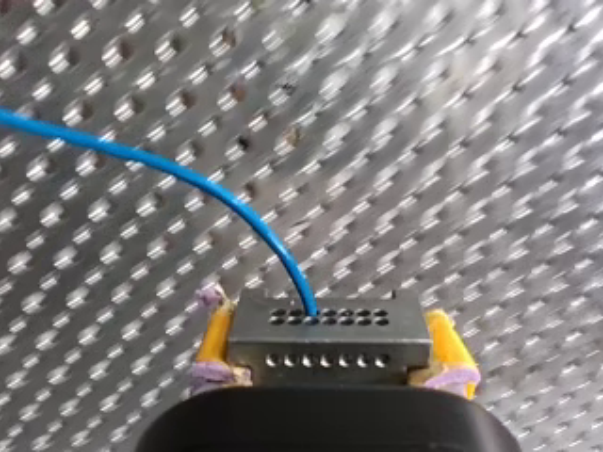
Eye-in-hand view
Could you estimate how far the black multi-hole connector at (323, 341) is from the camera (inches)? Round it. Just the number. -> 5
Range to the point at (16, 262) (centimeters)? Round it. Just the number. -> 25
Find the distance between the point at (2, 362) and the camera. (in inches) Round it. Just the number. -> 11
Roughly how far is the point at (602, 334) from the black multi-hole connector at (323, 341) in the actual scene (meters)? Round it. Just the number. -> 0.20
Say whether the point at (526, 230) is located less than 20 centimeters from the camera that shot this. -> no
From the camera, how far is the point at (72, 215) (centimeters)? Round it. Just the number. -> 24
